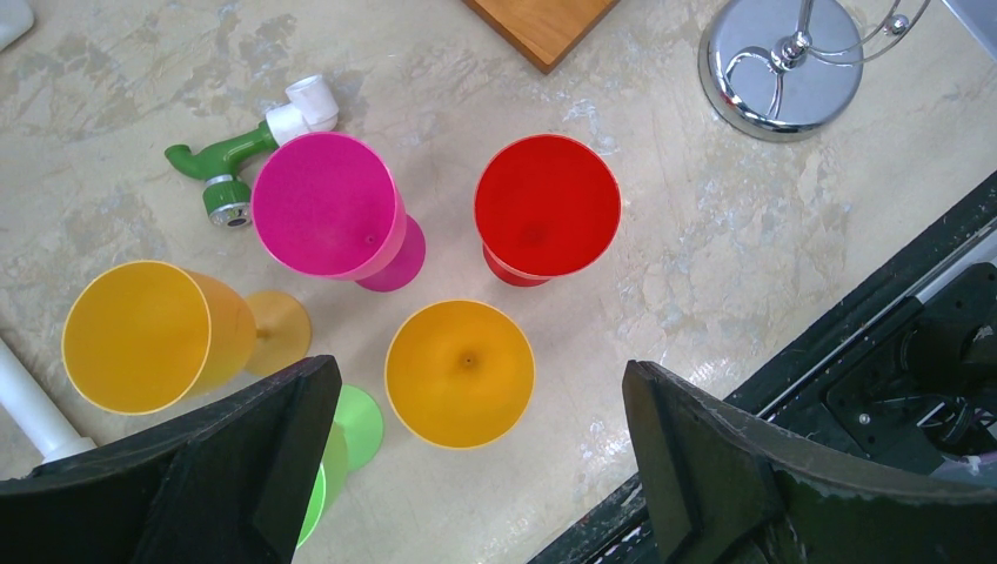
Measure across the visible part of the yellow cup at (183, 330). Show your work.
True size ≈ 7.8 cm
Opposite edges: (161, 262), (203, 391)
Size in the image = √((203 - 161)² + (391 - 262)²) = 136 px
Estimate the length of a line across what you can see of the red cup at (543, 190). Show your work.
True size ≈ 8.2 cm
Opposite edges: (530, 138), (564, 273)
Size in the image = √((564 - 530)² + (273 - 138)²) = 139 px
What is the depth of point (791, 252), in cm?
45.9
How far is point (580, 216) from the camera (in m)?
0.331
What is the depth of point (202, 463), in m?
0.081
